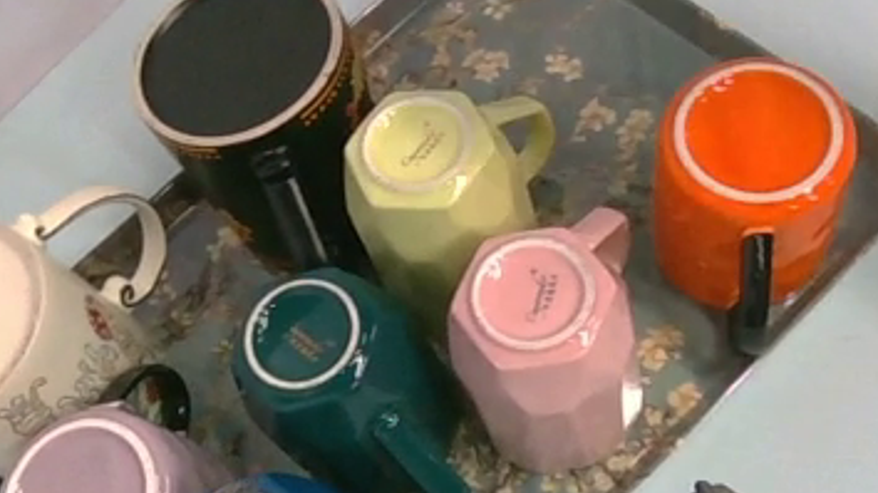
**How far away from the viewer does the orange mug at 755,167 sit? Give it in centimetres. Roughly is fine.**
41cm

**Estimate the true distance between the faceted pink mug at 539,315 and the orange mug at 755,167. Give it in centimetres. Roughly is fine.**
12cm

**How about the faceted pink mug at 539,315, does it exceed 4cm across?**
yes

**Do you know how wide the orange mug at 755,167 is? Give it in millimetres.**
84mm

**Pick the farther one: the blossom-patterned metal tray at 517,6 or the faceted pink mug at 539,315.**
the blossom-patterned metal tray

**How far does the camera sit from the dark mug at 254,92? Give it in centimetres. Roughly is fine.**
43cm

